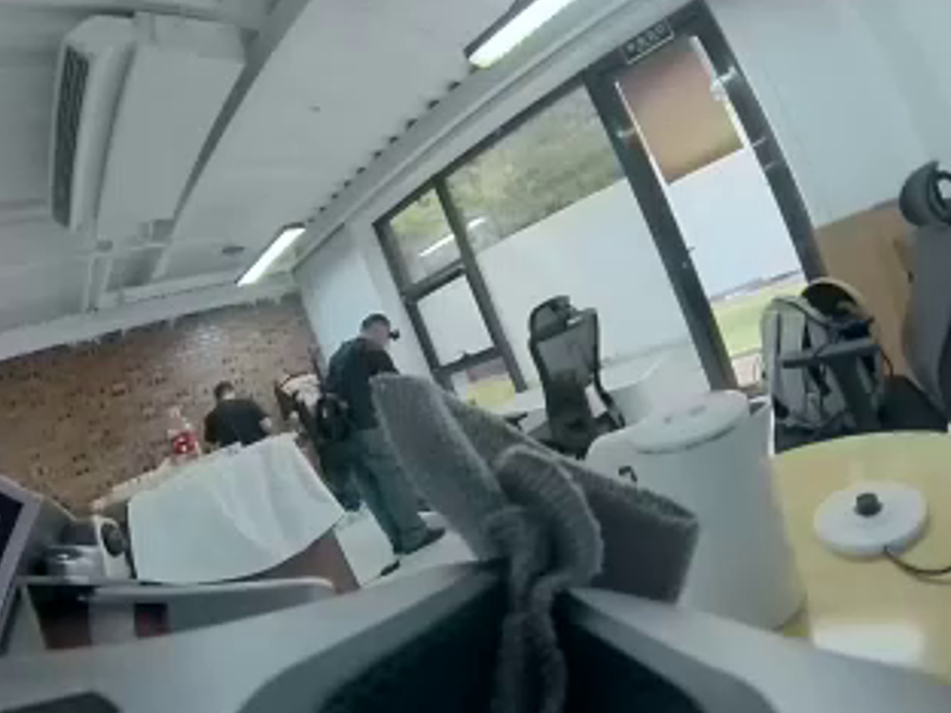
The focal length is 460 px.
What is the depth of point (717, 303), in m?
2.831
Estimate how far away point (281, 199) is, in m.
3.583
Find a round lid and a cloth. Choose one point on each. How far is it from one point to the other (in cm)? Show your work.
Round lid: at (708, 418), depth ≈ 41.6 cm
Cloth: at (559, 525), depth ≈ 9.8 cm
Offset in the image plane ≈ 17.5 cm
Depth offset = 41.6 - 9.8 = 31.8 cm
Straight-line distance = √(offset in the image plane² + depth offset²) = √(17.5² + 31.8²) = 36.3 cm
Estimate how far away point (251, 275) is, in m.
3.751
